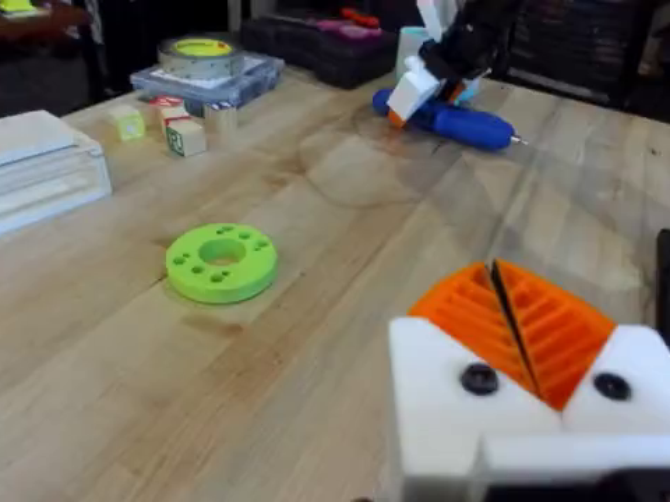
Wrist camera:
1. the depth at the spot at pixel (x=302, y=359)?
36.5 cm.
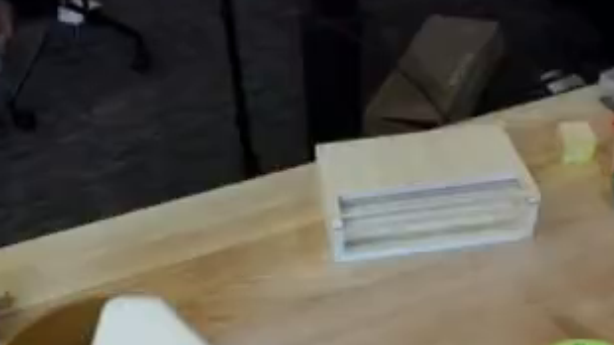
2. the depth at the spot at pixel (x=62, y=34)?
289.5 cm.
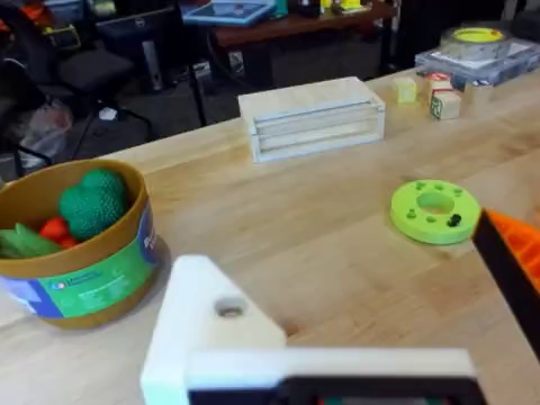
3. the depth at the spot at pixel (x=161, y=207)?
49.7 cm.
